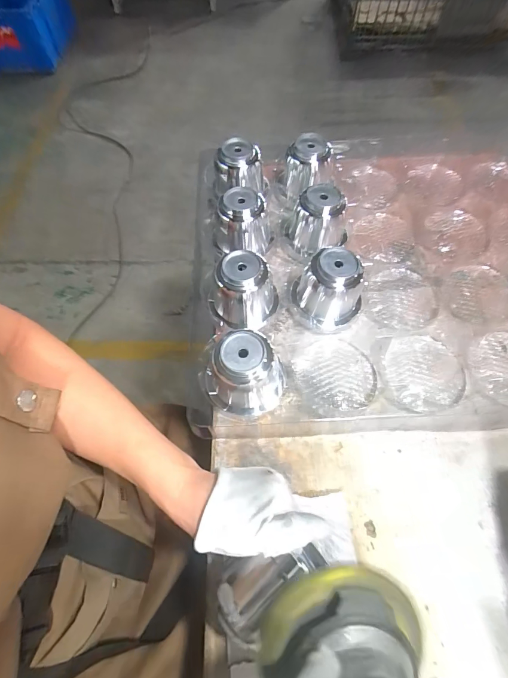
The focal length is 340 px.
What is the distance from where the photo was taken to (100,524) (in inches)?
12.69

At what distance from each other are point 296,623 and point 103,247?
5.053ft

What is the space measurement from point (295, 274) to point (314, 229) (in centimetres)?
6.5

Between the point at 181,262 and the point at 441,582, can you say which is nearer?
the point at 441,582

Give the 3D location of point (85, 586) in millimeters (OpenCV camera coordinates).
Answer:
(-145, 213, 296)

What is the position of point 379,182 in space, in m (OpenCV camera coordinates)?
(0.221, -0.276, 0.604)

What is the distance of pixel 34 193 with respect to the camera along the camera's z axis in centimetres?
168.3

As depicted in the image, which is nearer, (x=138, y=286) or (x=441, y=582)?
(x=441, y=582)

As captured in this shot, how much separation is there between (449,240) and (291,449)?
0.384 m

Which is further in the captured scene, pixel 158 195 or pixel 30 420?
pixel 158 195

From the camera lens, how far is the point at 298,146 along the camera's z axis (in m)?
0.492

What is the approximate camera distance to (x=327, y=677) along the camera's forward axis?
0.633ft

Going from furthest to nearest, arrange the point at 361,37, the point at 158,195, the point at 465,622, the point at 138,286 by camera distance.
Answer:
the point at 361,37
the point at 158,195
the point at 138,286
the point at 465,622

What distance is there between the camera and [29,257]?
149.5 centimetres

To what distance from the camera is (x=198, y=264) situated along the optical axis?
52.7 cm

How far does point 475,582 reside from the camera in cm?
32.2

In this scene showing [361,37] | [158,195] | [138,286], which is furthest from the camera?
[361,37]

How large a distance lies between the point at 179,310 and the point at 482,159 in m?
1.006

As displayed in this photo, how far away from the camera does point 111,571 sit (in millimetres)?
324

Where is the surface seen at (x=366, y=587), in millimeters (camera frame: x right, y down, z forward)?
(77, 169, 234)

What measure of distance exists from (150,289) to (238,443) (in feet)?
3.597

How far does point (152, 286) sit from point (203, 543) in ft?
3.993

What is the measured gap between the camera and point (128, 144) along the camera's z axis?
73.56 inches
